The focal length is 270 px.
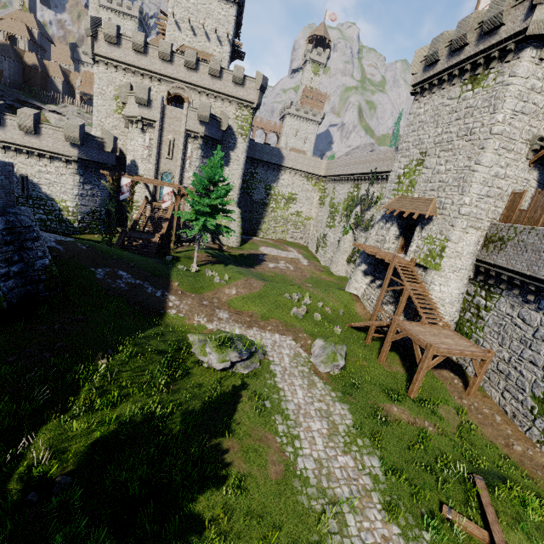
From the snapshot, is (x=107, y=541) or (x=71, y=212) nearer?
(x=107, y=541)

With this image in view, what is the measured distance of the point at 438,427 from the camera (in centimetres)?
1324

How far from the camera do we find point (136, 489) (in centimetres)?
759

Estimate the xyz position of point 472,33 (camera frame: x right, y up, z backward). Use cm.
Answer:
(1366, 1627, -1856)

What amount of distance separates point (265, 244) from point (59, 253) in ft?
99.6

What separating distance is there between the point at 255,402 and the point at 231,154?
34948 mm

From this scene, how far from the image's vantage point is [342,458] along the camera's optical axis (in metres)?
10.5

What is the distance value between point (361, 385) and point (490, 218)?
46.5ft

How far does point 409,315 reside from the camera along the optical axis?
2042 cm

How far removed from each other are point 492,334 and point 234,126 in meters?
36.9

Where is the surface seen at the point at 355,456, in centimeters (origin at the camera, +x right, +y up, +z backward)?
(330, -726, -1073)

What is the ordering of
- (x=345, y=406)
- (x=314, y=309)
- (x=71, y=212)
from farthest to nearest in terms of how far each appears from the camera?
(x=71, y=212) > (x=314, y=309) > (x=345, y=406)

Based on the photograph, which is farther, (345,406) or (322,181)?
(322,181)

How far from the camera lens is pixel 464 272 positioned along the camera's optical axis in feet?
60.0

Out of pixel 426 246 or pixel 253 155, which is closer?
pixel 426 246

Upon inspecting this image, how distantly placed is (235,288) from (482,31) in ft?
82.0

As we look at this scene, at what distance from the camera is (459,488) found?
33.6 ft

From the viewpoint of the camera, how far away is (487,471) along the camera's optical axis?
11.2 meters

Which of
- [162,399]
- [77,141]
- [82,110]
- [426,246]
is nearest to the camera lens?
[162,399]

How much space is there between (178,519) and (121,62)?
4377 cm

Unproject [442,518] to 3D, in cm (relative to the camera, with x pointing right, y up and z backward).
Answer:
(572, -828, -912)

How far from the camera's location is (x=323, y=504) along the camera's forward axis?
8.73m

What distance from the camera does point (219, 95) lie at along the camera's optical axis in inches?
1414
